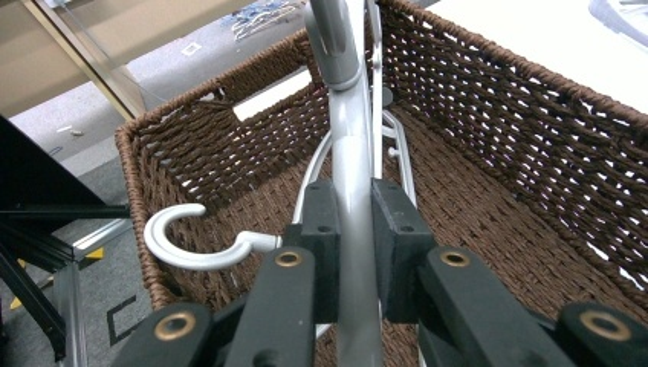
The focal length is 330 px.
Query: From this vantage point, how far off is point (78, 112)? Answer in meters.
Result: 1.889 metres
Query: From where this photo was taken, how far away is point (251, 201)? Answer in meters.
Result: 0.337 metres
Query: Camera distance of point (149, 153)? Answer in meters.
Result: 0.275 metres
